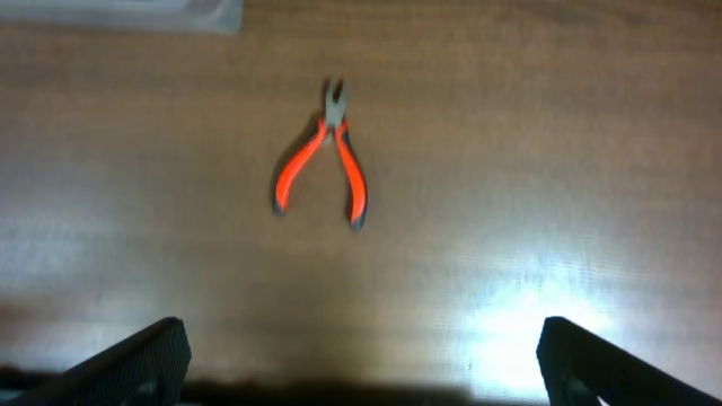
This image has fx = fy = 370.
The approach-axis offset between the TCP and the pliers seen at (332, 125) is 8.1in.
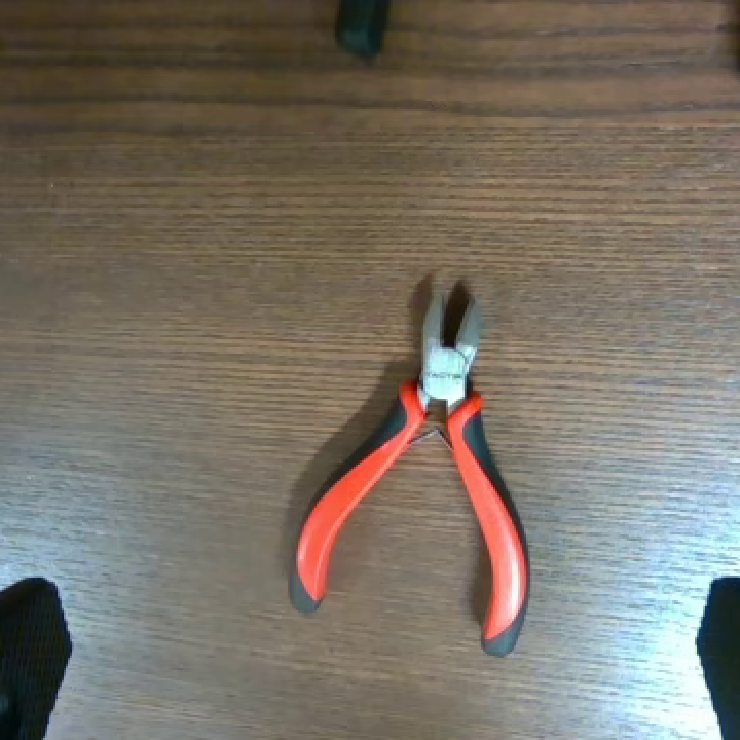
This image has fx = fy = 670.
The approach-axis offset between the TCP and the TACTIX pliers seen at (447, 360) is 4.0in.
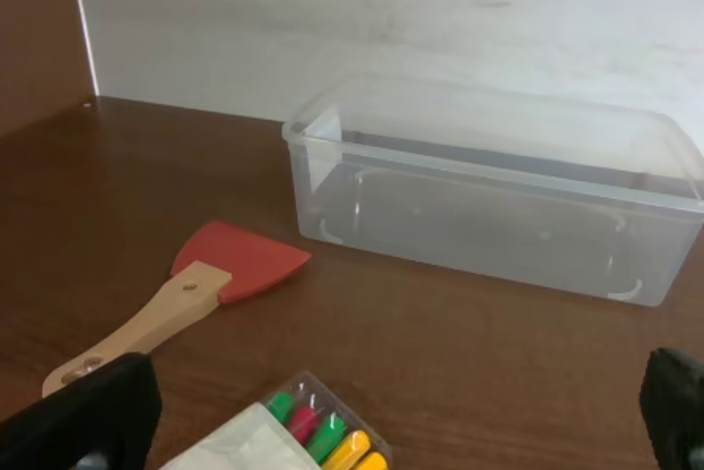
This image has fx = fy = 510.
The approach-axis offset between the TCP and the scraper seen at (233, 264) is 9.8in.
